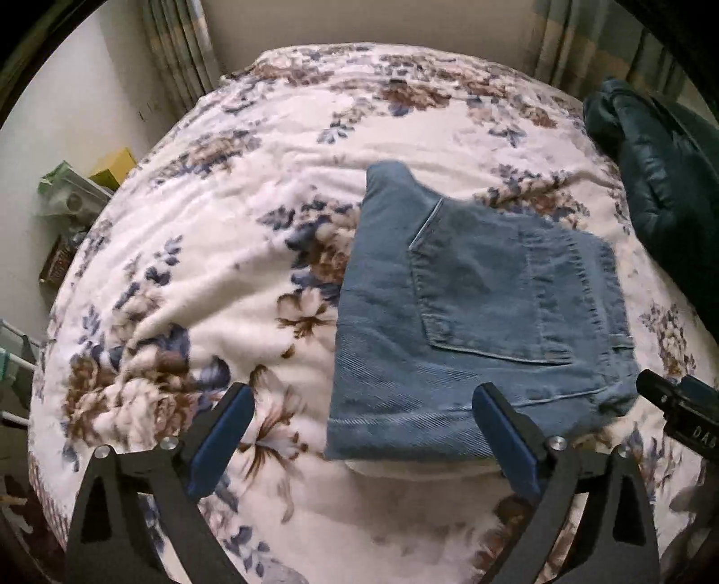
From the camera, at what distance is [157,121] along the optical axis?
1.065m

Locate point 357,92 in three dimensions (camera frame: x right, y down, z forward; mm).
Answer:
(-9, -463, 478)

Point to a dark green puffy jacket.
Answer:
(660,179)

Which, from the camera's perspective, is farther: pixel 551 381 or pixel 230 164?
pixel 230 164

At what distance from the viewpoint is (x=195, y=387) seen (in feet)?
0.752

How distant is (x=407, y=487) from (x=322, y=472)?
72mm

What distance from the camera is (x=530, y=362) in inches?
6.54

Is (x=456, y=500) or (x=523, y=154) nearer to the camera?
(x=456, y=500)

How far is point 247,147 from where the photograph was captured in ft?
1.283

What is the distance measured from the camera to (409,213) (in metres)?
0.204

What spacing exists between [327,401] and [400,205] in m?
0.173

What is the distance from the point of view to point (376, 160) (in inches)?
14.16

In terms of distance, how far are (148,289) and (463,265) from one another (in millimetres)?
351

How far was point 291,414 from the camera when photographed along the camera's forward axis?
221 mm

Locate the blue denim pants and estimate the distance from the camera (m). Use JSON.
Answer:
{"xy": [471, 315], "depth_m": 0.184}

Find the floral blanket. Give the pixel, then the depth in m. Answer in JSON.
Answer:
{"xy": [201, 278], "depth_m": 0.271}

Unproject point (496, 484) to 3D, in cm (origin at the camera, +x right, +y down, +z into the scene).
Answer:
(12.1, 16.4, 18.8)

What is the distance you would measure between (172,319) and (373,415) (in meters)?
0.244

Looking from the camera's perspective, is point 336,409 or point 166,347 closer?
point 336,409

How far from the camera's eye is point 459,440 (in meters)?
0.130
